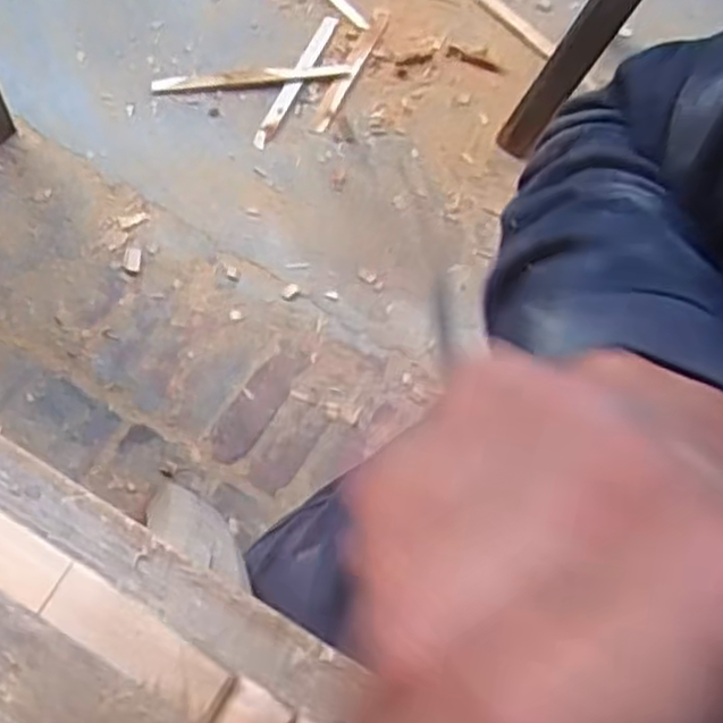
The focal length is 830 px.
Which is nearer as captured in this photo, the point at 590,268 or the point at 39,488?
the point at 590,268

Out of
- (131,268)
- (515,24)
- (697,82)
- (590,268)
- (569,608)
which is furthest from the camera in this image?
(515,24)

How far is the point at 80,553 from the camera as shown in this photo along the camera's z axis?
0.373 meters

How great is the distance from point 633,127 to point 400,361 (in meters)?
0.642

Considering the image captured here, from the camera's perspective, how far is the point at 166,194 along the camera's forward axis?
3.282ft

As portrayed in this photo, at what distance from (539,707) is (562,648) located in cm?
1.2

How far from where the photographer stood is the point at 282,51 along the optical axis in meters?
1.130

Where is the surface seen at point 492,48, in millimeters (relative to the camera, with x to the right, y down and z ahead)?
(169, -449, 1259)

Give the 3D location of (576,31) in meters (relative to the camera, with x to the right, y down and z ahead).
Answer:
(0.234, -0.387, 1.052)

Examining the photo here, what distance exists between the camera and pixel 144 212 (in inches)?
38.72

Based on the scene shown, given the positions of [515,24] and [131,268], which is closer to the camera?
[131,268]

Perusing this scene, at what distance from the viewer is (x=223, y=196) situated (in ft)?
3.350

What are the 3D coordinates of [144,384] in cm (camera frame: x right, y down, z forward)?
(-25.1, 2.5, 91.5)

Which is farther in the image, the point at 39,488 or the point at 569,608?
the point at 39,488

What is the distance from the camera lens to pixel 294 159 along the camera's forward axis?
1.082 meters

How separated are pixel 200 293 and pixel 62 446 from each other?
24.6 cm

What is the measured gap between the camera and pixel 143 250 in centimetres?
96.6

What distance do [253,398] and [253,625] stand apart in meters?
0.576

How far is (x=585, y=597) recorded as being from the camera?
6.63 inches

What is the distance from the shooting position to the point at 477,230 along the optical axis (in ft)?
3.678

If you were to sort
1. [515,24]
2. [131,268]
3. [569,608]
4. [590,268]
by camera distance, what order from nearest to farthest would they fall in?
1. [569,608]
2. [590,268]
3. [131,268]
4. [515,24]

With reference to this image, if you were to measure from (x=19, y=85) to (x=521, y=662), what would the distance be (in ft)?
3.414

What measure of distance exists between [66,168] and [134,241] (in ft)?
0.454
